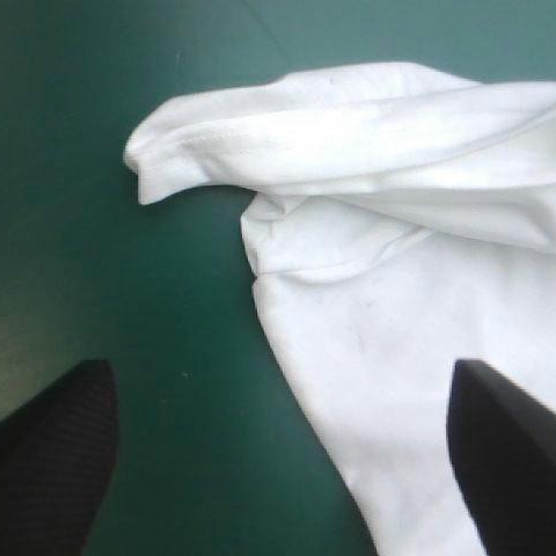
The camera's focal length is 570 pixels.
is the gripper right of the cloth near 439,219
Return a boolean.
False
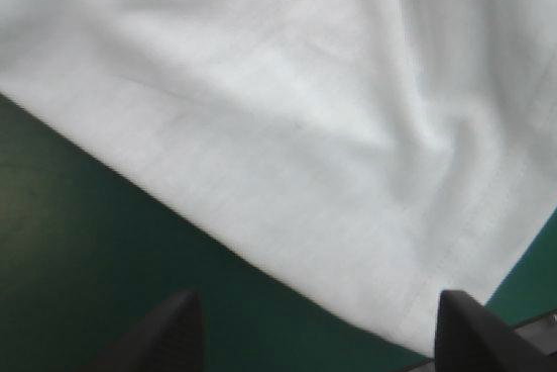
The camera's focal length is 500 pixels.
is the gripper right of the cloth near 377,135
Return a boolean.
False
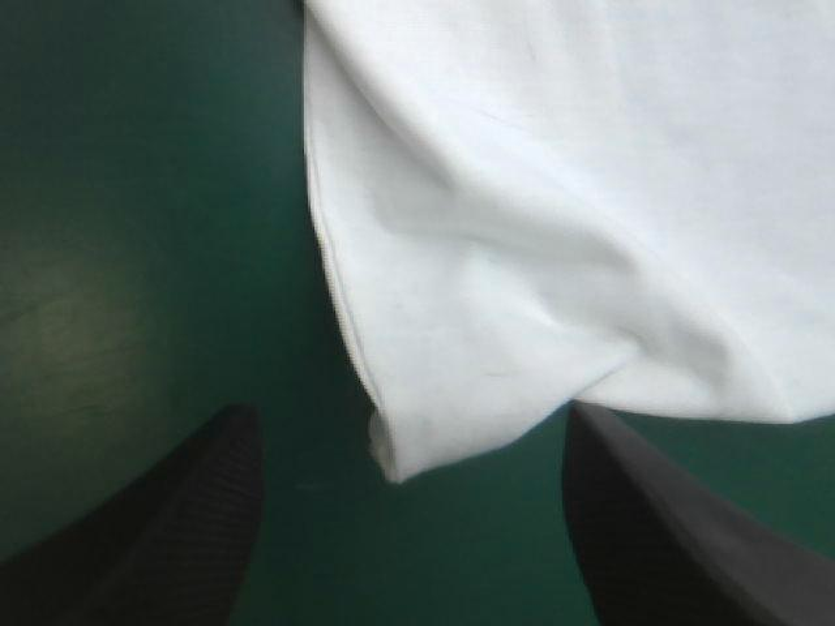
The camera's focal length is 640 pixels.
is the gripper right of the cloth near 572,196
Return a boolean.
False
